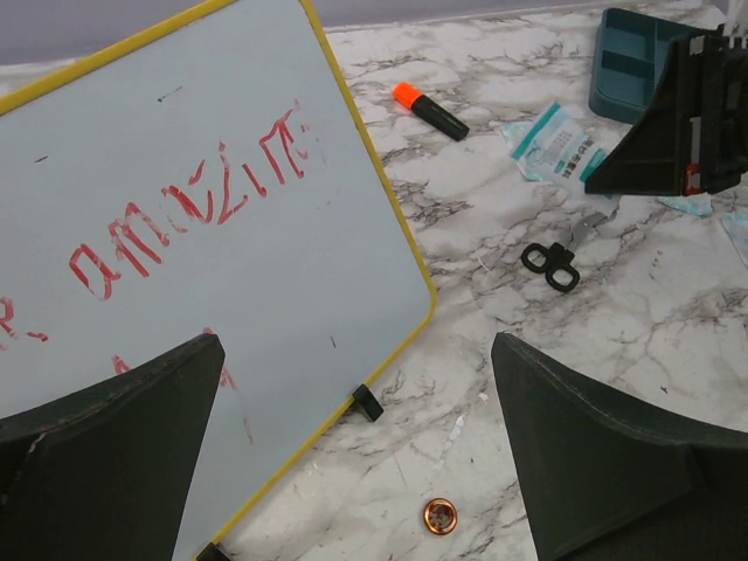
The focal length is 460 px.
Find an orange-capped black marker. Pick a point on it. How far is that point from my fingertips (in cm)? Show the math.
Where the fingertips would meet: at (357, 344), depth ≈ 14.9 cm
Orange-capped black marker: at (409, 96), depth ≈ 55.8 cm
Ahead = object depth - fingertip depth = 55.8 - 14.9 = 40.9 cm
Right of the fingertips ≈ 4.6 cm
Down from the fingertips ≈ -25.1 cm
Straight-line distance = sqrt(ahead^2 + right^2 + down^2) = sqrt(40.9^2 + 4.6^2 + (-25.1)^2) = 48.2 cm
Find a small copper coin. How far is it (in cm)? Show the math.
Pixel: (440, 513)
Edges: (424, 516), (457, 516)
Size in pixels = 457 - 424 = 33 px
Physical size ≈ 2.6 cm
Distance from the camera = focal length * physical size / size in pixels = 460 * 2.6 / 33 = 36.2 cm
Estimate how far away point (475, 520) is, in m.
0.354
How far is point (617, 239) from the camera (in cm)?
49.5
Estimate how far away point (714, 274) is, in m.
0.484
